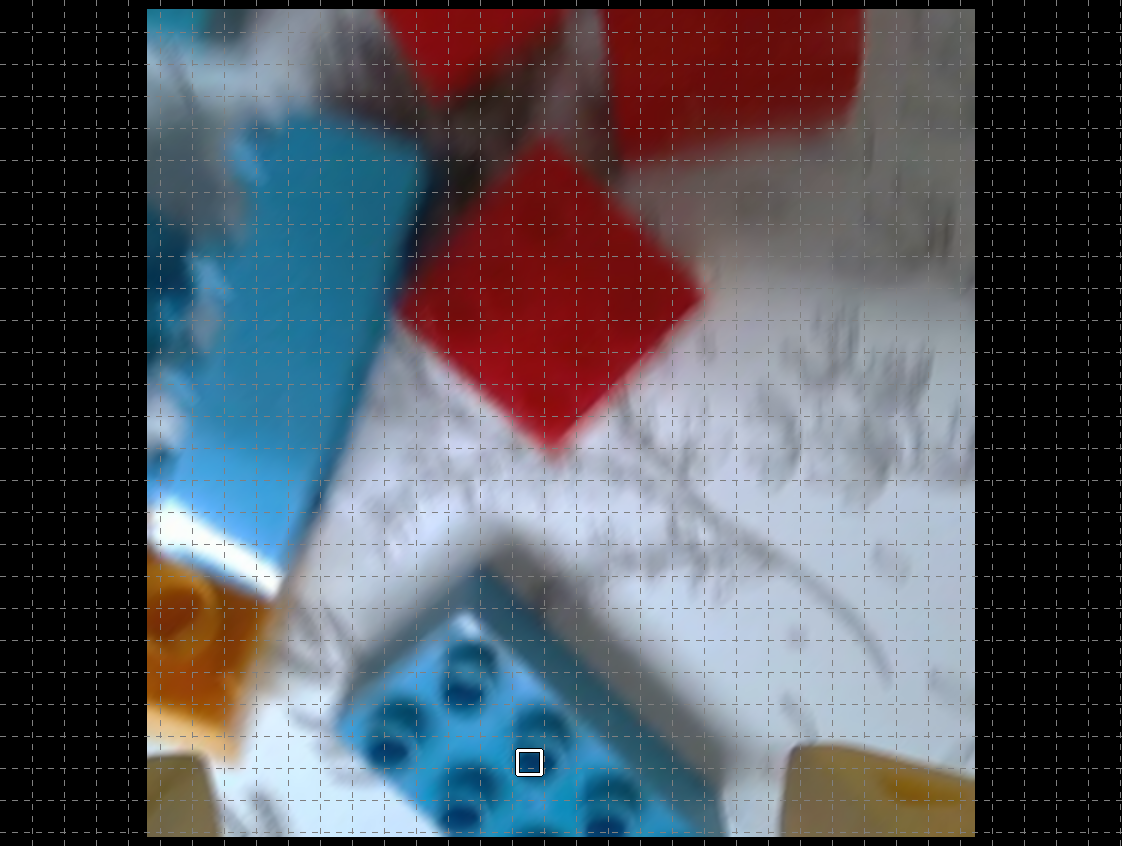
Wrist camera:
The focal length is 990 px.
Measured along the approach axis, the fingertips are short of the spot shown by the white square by 4.8 cm.
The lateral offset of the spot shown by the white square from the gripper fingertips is 0.6 cm to the right.
